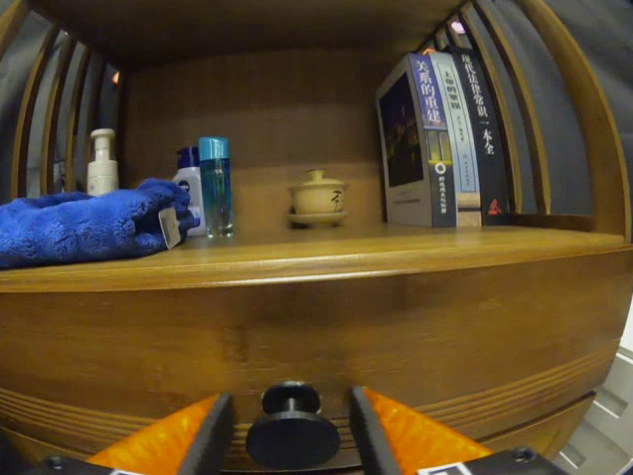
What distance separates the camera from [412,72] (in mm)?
321

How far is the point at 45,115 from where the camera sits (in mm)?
254

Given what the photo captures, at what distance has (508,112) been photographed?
12.32 inches

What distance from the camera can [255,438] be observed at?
0.363 feet

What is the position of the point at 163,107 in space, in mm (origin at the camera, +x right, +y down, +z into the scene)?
(-256, -266, 478)

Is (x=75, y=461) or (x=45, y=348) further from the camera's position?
(x=45, y=348)

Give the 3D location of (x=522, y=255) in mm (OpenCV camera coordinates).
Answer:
(120, 9, 161)

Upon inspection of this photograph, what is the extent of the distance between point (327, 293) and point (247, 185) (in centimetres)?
39.4

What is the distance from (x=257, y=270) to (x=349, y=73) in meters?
0.509

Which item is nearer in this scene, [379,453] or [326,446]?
[379,453]

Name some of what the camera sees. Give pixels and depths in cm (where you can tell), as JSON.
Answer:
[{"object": "round dark knob", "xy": [293, 433], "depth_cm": 11.2}, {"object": "pump bottle", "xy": [103, 162], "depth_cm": 36.4}, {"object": "blue towel", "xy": [81, 226], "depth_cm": 16.8}, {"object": "lidded ceramic cup", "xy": [319, 196], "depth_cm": 41.9}, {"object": "countertop", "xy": [341, 254]}]

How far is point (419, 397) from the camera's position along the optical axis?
0.157 m

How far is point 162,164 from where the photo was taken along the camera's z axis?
1.594ft

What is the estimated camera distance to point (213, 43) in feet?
1.423

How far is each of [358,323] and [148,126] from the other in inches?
20.60

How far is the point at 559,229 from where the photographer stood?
252 mm

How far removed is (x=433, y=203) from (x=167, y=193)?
0.268 m

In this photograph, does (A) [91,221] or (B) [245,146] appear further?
(B) [245,146]
